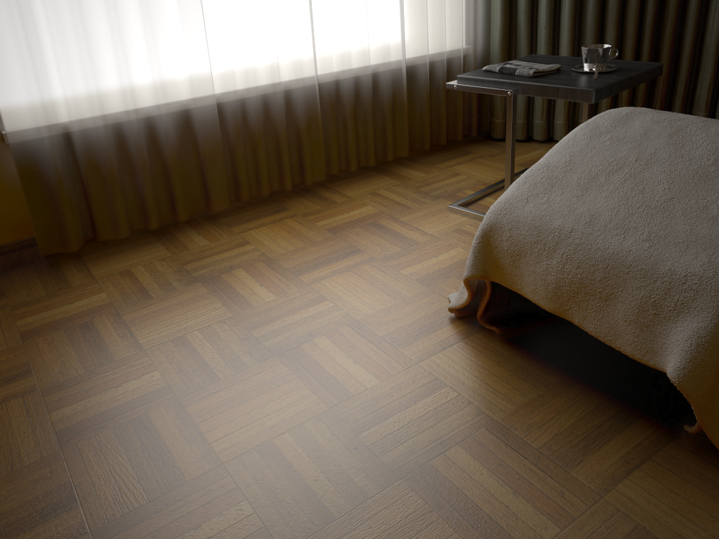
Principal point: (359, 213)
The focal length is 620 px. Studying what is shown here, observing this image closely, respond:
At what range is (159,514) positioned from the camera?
115cm

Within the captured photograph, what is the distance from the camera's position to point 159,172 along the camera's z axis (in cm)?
232

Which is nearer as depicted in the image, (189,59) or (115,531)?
(115,531)

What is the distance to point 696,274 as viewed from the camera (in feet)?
3.68

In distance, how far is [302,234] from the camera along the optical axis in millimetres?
2282

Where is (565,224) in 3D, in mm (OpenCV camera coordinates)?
(448, 23, 1348)

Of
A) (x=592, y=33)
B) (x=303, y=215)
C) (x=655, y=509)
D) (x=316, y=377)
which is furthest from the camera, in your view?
(x=592, y=33)

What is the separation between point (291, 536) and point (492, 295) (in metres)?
0.81

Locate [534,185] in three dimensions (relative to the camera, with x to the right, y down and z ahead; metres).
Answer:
(0.42, -0.07, 1.48)

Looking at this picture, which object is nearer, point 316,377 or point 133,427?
point 133,427

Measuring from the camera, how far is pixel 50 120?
203 centimetres

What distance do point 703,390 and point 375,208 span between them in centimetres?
153

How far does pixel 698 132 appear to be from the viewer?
1.43m

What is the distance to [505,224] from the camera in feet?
4.77

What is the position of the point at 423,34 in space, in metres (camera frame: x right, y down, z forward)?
(0.29, -0.81, 2.80)

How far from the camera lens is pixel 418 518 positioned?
3.64 feet

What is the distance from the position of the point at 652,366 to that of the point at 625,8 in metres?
2.21

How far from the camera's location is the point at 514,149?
212 centimetres

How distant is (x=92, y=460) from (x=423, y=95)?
6.95ft

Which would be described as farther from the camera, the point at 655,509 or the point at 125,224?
the point at 125,224

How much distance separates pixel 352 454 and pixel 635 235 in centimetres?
72

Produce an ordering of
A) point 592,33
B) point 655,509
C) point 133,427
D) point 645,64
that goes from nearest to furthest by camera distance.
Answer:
point 655,509 < point 133,427 < point 645,64 < point 592,33

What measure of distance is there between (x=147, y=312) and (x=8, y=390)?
0.41 m
